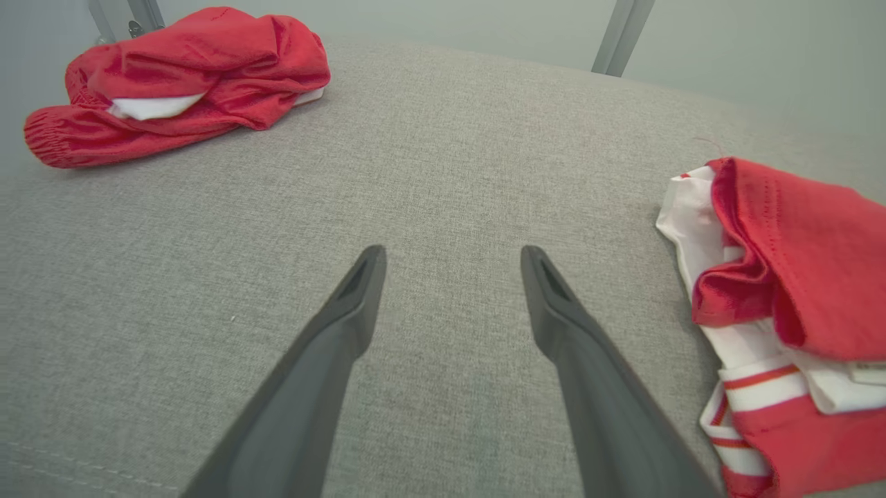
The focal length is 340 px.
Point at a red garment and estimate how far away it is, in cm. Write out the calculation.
Pixel: (241, 57)
Opposite edges: (160, 30), (186, 144)
Size in pixels = √((186 − 160)² + (144 − 30)²) = 117 px
True size ≈ 6.6 cm
Depth = focal length × true size ÷ size in pixels = 340 × 6.6 ÷ 117 = 19.2 cm
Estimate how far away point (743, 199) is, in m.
0.156
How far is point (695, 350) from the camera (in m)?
0.157
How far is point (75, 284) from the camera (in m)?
0.153
